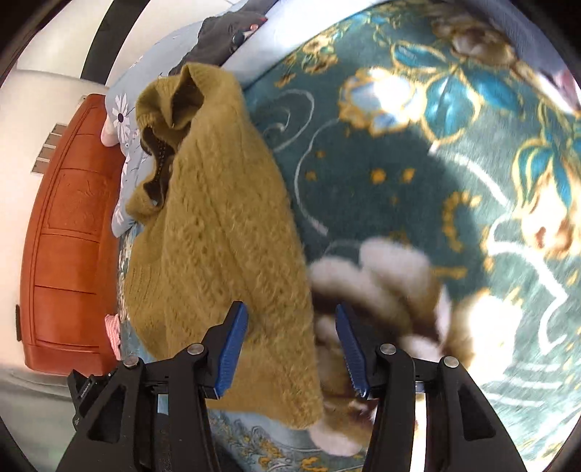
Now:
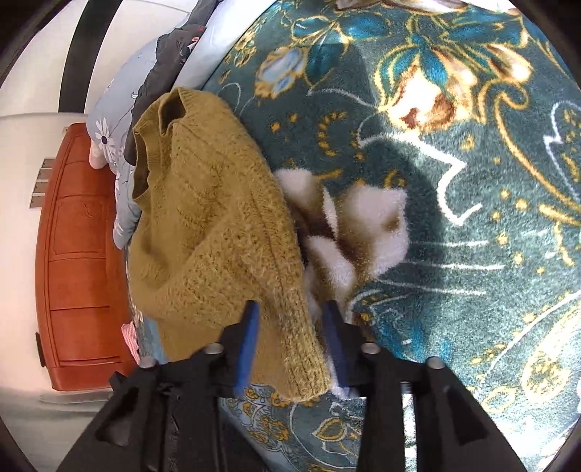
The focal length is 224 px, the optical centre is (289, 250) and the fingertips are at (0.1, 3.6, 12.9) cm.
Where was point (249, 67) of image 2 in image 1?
[327, 78]
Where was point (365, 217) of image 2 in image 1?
[478, 330]
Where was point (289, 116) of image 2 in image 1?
[403, 171]
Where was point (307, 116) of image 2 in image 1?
[429, 181]
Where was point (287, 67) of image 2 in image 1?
[392, 100]
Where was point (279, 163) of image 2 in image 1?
[381, 229]
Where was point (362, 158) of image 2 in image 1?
[490, 266]
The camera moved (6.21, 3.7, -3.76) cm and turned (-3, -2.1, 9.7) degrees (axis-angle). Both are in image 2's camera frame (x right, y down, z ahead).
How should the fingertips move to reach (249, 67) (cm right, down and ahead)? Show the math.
In image 1: (327, 78)
Lens distortion: too large to triangulate
Depth by eye ≈ 19.5 cm
Right of the camera ≈ -4.7 cm
Down from the camera ≈ -21.6 cm
From the fingertips = (right, down, depth) - fingertips = (-4.7, -21.6, 19.5) - (0.1, 3.6, 12.9) = (-4.8, -25.2, 6.6) cm
Would the fingertips close on that exact spot? no
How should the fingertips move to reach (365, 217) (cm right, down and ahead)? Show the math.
In image 1: (478, 330)
Lens distortion: too large to triangulate
Depth by eye ≈ 11.1 cm
Right of the camera = (x - centre x) · depth / focal length = (365 - 289) · 11.1 / 224 = 3.8 cm
Down from the camera = (y - centre y) · depth / focal length = (217 - 250) · 11.1 / 224 = -1.6 cm
From the fingertips = (right, down, depth) - fingertips = (3.8, -1.6, 11.1) - (0.1, 3.6, 12.9) = (3.7, -5.2, -1.8) cm
Would the fingertips close on that exact spot? no
